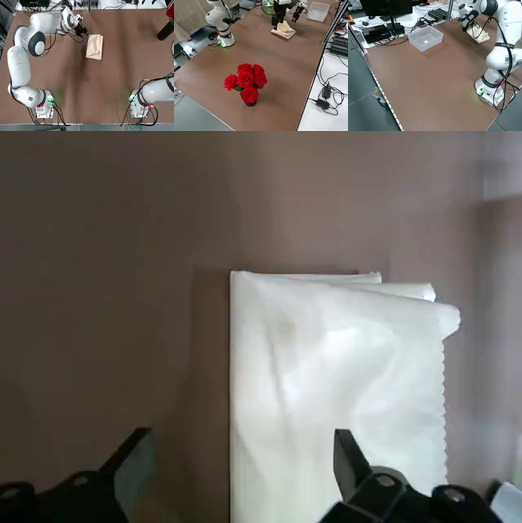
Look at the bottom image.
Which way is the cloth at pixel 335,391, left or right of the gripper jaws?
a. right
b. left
a
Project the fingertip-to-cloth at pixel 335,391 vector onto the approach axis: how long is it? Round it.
6 centimetres.
